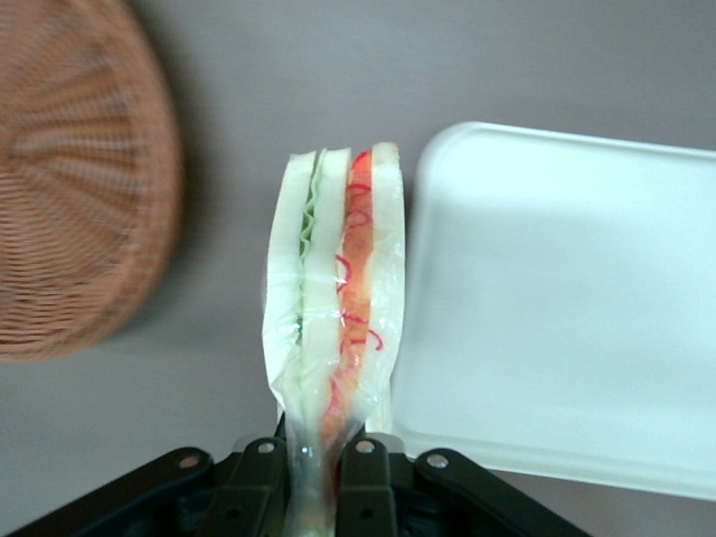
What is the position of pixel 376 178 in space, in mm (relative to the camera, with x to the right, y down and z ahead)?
(6, -37, 169)

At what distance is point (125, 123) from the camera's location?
0.926 ft

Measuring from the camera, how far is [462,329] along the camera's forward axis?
1.075 ft

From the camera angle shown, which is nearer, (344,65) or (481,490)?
(481,490)

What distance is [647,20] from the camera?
10.13 inches

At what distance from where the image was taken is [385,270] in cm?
15.0

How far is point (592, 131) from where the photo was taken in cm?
27.8

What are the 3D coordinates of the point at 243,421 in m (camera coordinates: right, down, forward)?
(-0.101, 0.126, 0.371)

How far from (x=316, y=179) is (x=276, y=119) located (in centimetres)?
14.1

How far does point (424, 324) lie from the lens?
32.9cm

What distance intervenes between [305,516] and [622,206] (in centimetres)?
27.9

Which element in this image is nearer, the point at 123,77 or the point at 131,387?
the point at 123,77

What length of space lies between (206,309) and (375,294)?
0.229 metres

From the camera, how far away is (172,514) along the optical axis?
4.02 inches

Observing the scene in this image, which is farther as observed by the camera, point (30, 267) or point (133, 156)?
point (30, 267)

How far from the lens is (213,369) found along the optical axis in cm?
35.6

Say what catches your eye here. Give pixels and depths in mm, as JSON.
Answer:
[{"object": "sandwich", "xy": [335, 324], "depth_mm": 144}]

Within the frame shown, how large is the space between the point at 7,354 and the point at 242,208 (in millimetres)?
190
